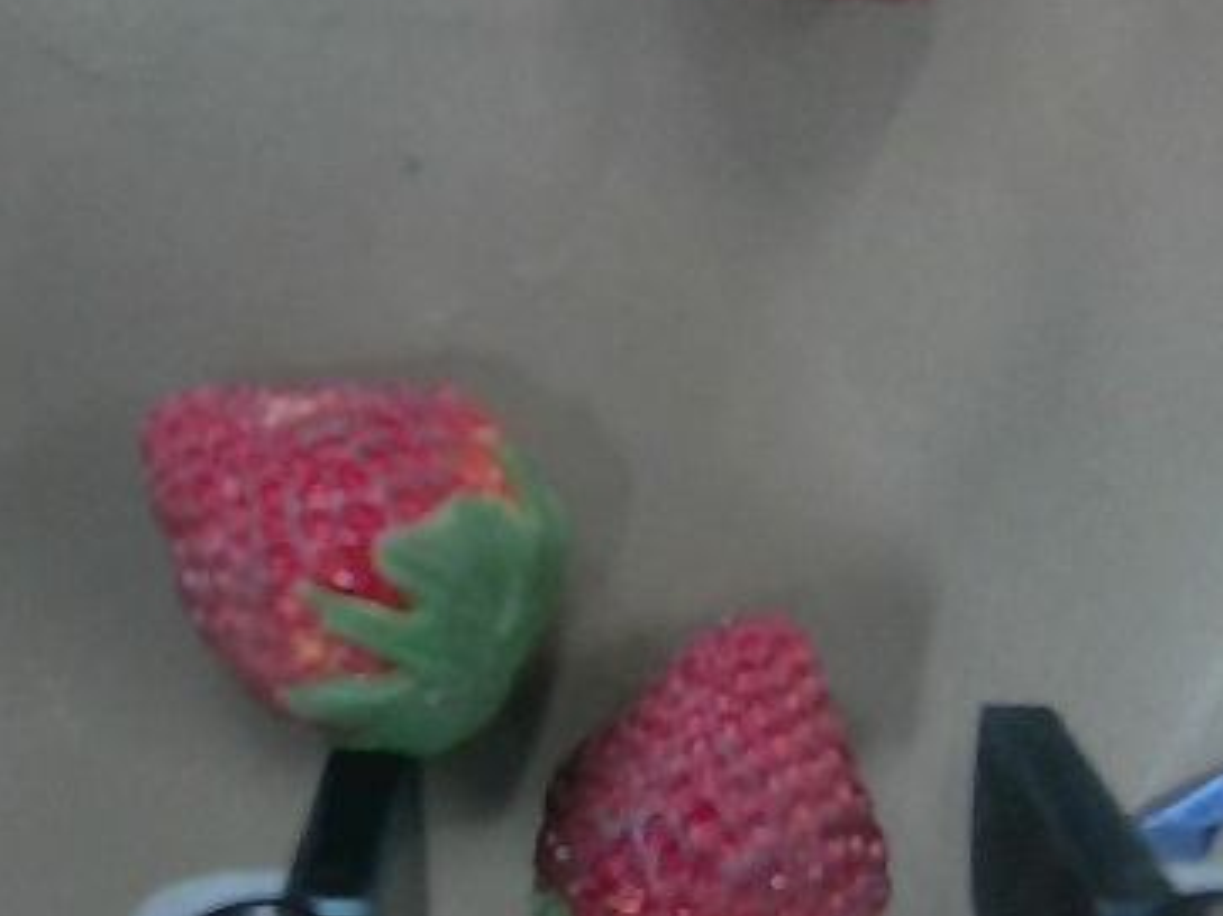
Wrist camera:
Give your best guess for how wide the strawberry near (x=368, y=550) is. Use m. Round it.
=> 0.03
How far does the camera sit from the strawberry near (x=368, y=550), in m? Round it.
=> 0.12
